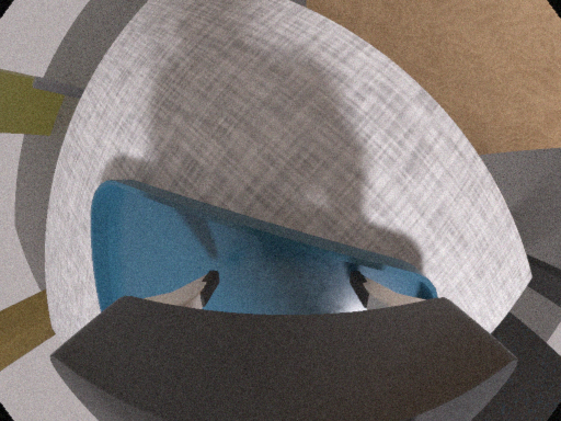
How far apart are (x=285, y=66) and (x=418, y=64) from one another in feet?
1.309

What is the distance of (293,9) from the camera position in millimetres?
112

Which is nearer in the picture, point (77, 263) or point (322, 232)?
point (322, 232)

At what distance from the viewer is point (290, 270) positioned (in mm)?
138

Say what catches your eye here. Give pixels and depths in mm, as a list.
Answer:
- tray [247,264]: 141 mm

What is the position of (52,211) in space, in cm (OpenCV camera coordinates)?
(-34.8, 0.1, 18.5)

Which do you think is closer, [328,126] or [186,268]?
[328,126]

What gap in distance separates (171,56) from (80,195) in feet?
0.600

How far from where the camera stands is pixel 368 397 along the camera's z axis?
0.023m

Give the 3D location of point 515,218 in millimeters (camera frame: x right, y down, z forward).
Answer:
(1715, 60, 844)

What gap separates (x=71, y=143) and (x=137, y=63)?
0.137 m

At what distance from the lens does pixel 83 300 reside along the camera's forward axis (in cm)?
19.6

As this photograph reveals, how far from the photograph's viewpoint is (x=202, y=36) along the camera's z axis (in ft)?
0.409

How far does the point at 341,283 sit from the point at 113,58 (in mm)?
316

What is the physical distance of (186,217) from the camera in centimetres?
14.3

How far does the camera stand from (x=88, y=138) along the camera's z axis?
155mm

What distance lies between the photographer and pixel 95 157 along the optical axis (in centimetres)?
15.5

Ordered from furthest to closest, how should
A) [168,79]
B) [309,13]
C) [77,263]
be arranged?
[77,263]
[168,79]
[309,13]
